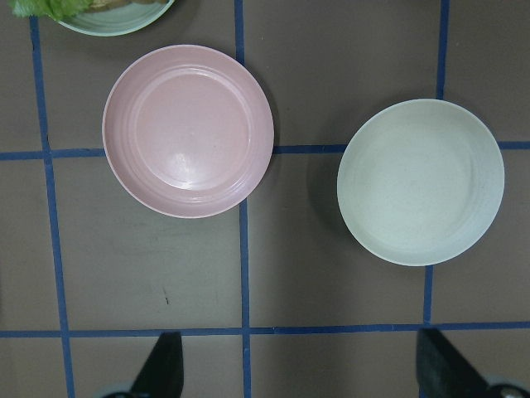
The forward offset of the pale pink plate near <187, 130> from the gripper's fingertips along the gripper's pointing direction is 12.8 in.
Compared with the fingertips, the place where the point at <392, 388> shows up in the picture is lower.
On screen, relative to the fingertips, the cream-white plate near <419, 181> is higher.
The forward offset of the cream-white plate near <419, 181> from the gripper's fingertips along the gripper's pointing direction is 12.9 in.
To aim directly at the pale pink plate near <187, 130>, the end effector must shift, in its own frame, up.
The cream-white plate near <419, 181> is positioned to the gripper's right.
